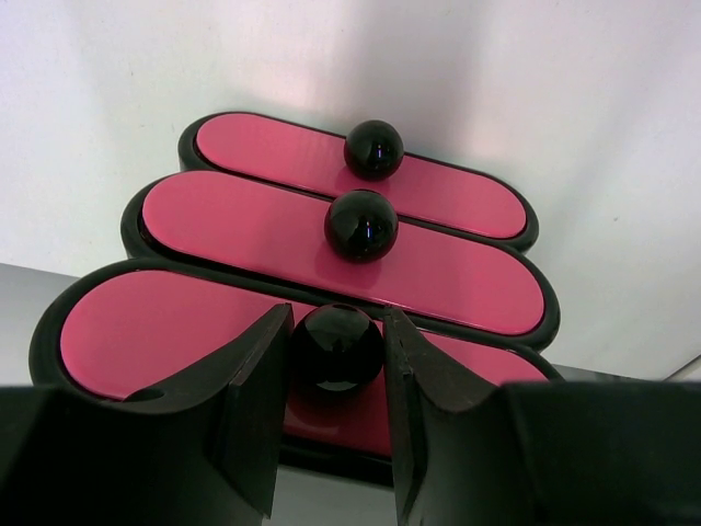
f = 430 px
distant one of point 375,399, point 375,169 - Point 375,169
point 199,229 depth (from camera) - 7 inches
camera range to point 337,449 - 5 inches
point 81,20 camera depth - 9 inches
